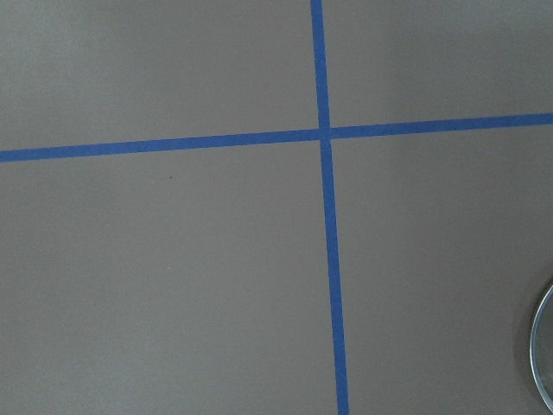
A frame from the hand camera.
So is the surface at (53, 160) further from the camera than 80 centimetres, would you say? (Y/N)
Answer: N.
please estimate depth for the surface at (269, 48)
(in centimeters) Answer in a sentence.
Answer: I'd estimate 36.2 centimetres.
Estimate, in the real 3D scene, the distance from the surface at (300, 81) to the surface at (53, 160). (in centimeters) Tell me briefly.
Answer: 23.5 centimetres
